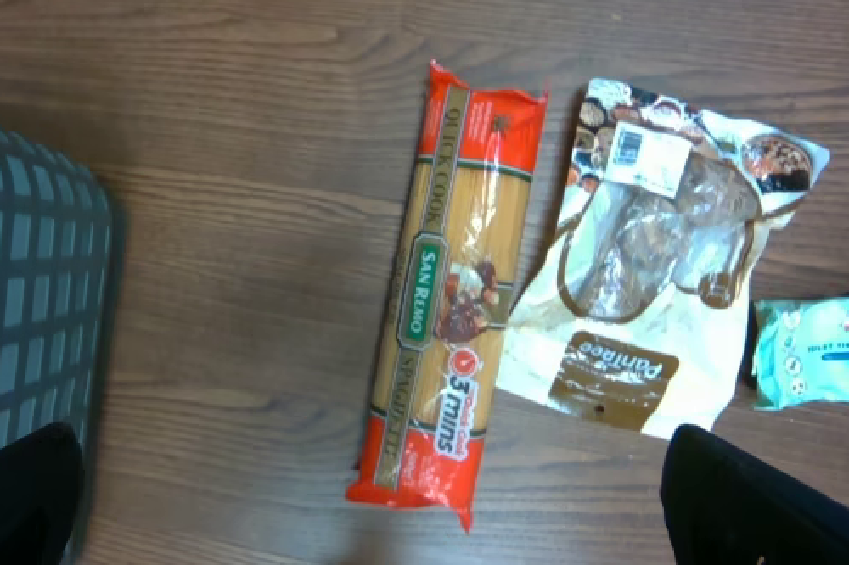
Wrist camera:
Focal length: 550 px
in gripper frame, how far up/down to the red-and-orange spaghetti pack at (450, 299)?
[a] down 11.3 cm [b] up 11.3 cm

a

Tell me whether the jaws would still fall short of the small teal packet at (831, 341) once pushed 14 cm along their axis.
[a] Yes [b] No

a

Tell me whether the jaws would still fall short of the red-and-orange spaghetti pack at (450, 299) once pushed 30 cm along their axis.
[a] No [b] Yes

a

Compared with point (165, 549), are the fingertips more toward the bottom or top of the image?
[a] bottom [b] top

b

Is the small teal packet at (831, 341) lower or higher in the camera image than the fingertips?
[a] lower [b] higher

b

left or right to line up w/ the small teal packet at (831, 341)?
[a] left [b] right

b

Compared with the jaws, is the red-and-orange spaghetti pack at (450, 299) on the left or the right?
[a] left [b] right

b

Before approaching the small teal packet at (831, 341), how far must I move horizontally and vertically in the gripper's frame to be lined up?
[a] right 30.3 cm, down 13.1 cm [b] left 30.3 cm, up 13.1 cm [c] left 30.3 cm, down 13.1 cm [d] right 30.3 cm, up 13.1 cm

a

